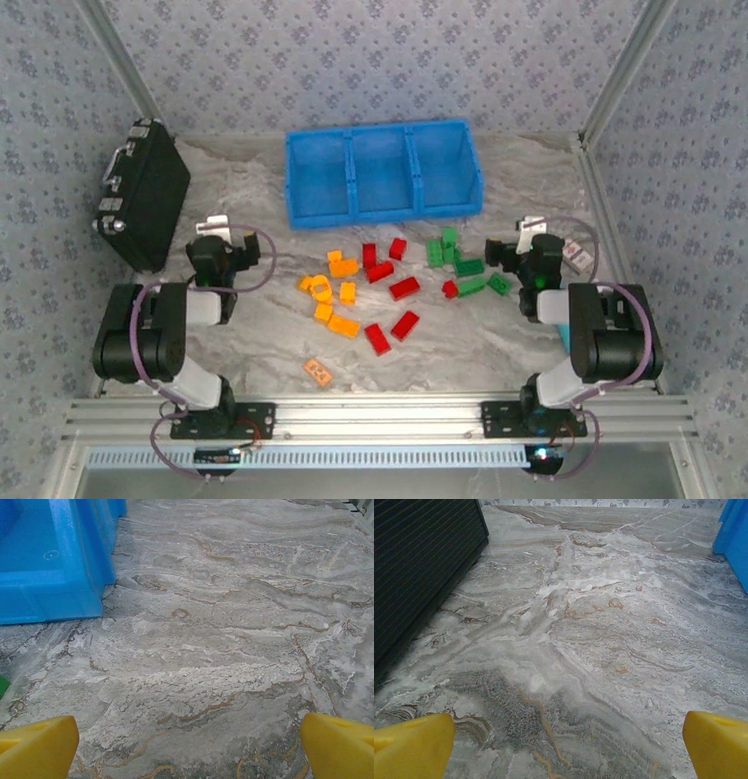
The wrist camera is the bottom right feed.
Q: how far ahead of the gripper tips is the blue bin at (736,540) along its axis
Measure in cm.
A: 18.8 cm
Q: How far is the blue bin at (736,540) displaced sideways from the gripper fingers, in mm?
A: 174 mm to the right
